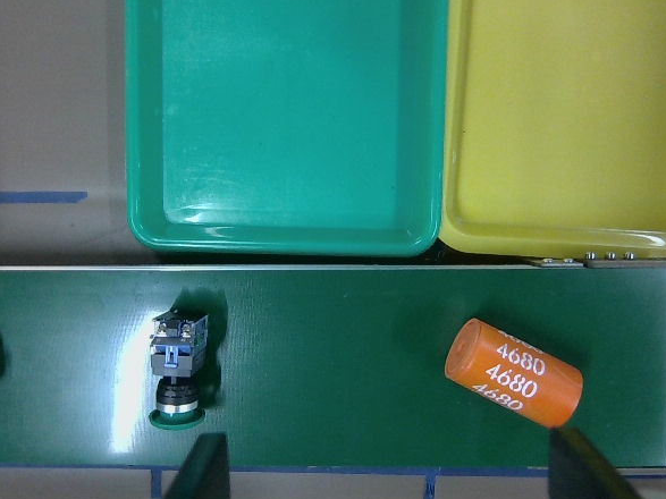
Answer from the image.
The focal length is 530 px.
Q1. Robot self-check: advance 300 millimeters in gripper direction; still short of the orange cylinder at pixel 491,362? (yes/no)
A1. no

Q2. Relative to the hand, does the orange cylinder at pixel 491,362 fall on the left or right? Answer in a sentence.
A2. Aligning the TCP with the orange cylinder at pixel 491,362 requires a shift to the right.

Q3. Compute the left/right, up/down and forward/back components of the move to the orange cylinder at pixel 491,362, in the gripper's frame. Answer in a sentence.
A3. Go 84 millimeters to the right, 36 millimeters down and 185 millimeters forward.

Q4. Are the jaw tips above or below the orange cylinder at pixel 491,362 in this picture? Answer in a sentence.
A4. In the picture, the jaw tips are below the orange cylinder at pixel 491,362.

